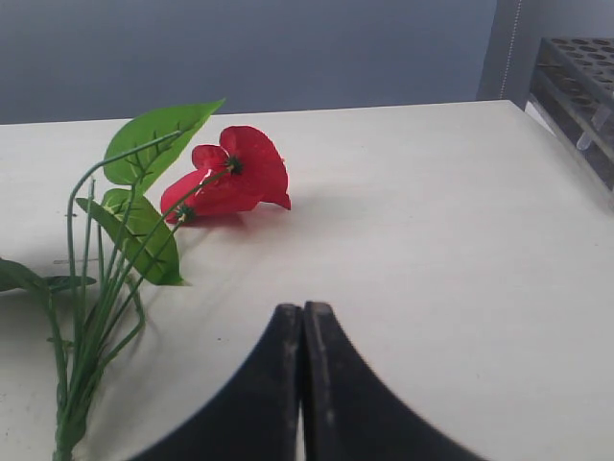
Compared with the fingertips, the red flower at pixel (256, 178) sits off to the side by 39 mm to the left.
The red flower at pixel (256, 178) appears at a camera distance of 417 mm.
